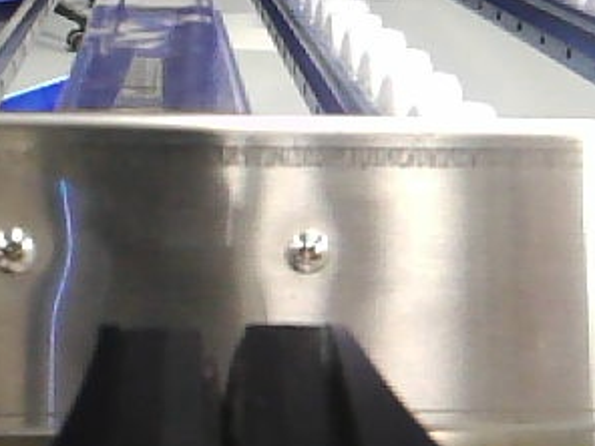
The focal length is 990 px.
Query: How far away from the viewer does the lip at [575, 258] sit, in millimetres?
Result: Approximately 204 millimetres.
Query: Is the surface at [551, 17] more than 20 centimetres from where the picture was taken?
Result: Yes.
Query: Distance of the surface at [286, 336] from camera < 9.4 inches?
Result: Yes.
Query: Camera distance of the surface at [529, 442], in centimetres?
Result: Approximately 21.3 centimetres.
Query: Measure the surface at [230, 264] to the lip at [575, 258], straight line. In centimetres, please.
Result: Approximately 6.9 centimetres.
